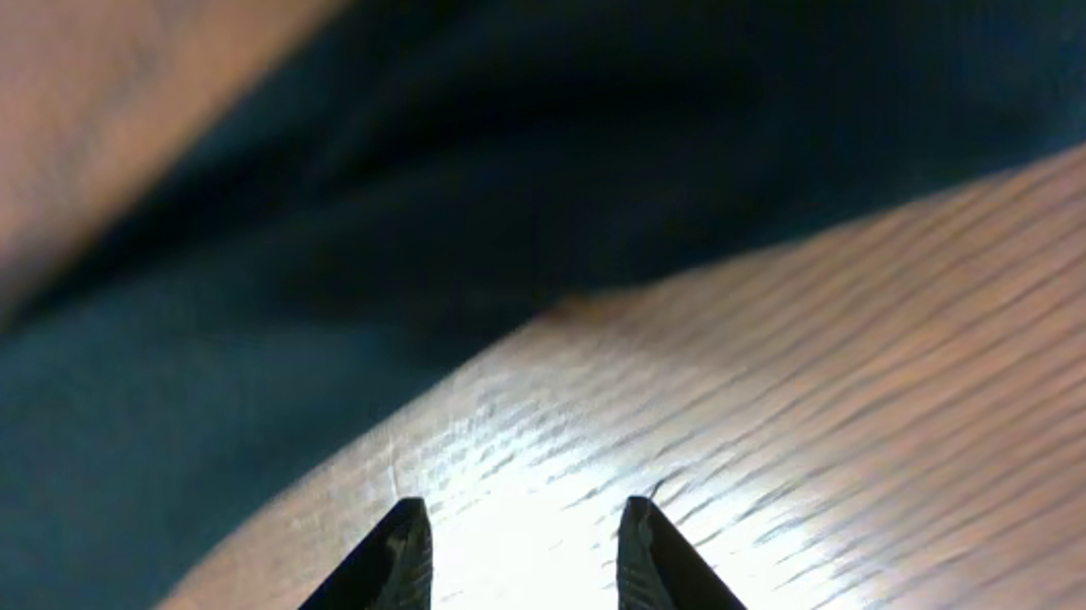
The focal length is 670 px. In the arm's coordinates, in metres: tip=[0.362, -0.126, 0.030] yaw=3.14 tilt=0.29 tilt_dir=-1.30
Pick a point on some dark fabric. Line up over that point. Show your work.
Dark fabric: at (588, 112)
Spot straight below the gripper: (542, 449)
Gap right in the image ≈ 0.008 m
Gap up in the image ≈ 0.065 m
Image right, in the arm's axes = (cos(yaw), sin(yaw)) = (cos(3.14), sin(3.14)) = (-1.000, 0.002)
Image up, in the arm's axes = (-sin(yaw), cos(yaw)) = (-0.002, -1.000)
Move = gap right * image right + gap up * image up = 0.008 * (-1.000, 0.002) + 0.065 * (-0.002, -1.000) = (-0.008, -0.065) m
New position = tip + move = (0.362, -0.126) + (-0.008, -0.065) = (0.354, -0.191) m
Length of the move = sqrt((-0.008)^2 + (-0.065)^2) = 0.065 m
Lined up already (within 0.02 m)? 0.065 >= 0.02, so no
